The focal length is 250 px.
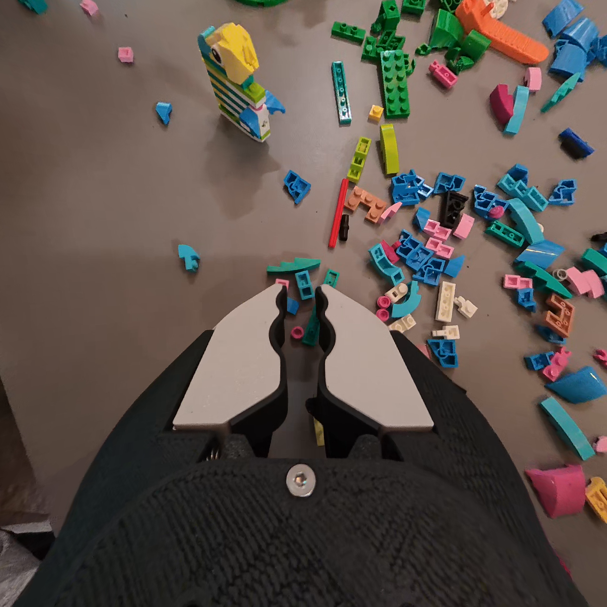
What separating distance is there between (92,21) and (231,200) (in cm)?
17.5

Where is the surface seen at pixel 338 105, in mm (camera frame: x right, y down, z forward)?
(24, -136, 176)

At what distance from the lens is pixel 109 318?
153 mm

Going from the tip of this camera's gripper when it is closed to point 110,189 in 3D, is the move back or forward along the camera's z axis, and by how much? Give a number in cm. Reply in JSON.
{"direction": "forward", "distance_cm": 2.1}

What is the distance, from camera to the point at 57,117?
0.172 metres

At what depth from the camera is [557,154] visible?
0.177 metres

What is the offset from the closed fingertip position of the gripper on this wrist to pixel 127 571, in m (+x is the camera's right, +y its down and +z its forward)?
(-0.027, 0.050, -0.105)

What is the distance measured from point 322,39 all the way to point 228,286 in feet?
0.644

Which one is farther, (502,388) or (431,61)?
(431,61)

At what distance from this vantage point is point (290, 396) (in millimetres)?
148

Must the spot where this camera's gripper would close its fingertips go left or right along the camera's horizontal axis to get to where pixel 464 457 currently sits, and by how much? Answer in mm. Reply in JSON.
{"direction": "right", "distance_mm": 37}

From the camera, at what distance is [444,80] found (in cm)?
17.9

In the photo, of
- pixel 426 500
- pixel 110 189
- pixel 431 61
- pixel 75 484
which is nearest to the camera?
pixel 426 500

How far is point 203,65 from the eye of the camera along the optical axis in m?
0.182

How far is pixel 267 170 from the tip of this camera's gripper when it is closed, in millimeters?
88

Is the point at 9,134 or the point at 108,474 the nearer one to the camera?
the point at 108,474

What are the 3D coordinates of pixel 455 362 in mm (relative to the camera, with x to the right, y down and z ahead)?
(88, 34, 148)

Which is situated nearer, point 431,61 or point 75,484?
point 75,484

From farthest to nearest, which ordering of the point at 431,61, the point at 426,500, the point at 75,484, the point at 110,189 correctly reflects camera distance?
the point at 431,61 > the point at 110,189 > the point at 75,484 > the point at 426,500

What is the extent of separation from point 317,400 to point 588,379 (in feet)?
0.553

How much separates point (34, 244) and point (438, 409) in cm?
23.2

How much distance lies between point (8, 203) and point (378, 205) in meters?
0.236

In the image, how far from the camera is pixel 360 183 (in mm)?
171

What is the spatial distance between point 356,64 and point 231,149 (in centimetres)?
11.2

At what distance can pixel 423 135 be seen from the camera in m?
0.178

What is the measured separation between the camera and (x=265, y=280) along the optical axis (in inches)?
6.26

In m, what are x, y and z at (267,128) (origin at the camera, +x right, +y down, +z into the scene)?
(-0.023, -0.112, 0.163)
